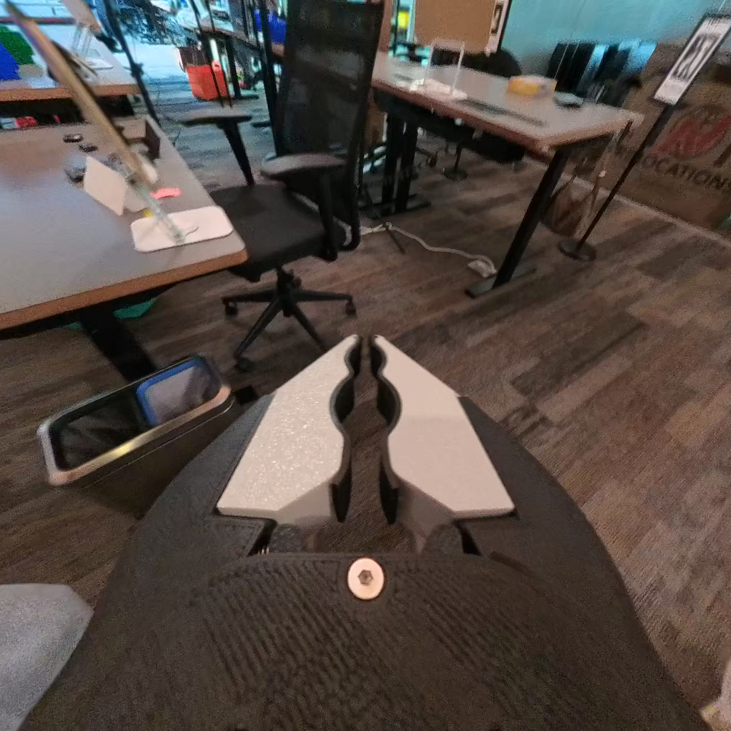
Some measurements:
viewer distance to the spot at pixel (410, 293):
1.78 m
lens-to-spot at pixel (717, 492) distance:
1.14 m
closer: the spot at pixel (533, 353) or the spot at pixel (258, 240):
the spot at pixel (258, 240)
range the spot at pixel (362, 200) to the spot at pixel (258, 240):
1.70 m
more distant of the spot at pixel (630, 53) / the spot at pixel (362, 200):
the spot at pixel (630, 53)
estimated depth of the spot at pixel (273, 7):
2.41 m
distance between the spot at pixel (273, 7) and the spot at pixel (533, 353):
3.29 m
